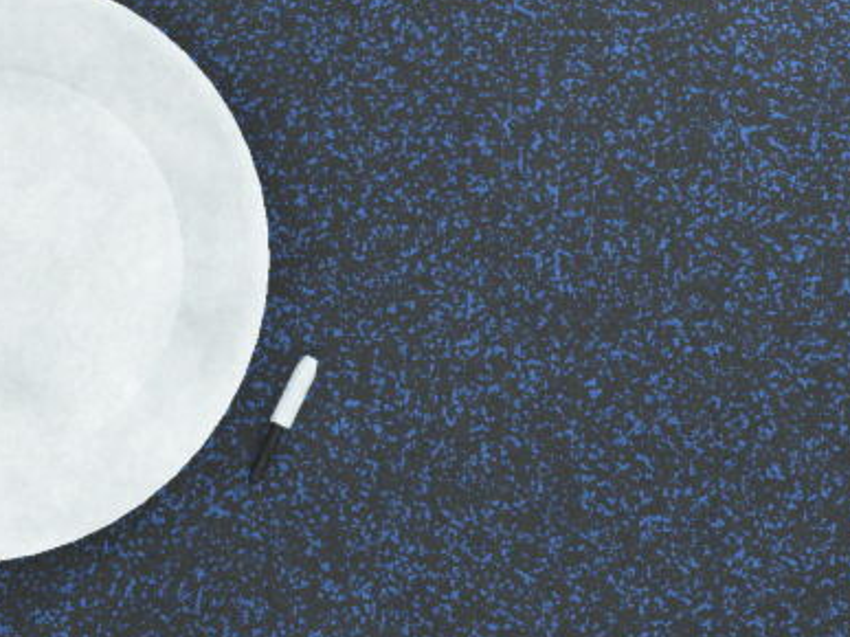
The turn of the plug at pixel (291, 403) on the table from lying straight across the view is 65°.
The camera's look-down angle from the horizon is 81°.
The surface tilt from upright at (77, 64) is 66°.
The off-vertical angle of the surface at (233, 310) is 64°.
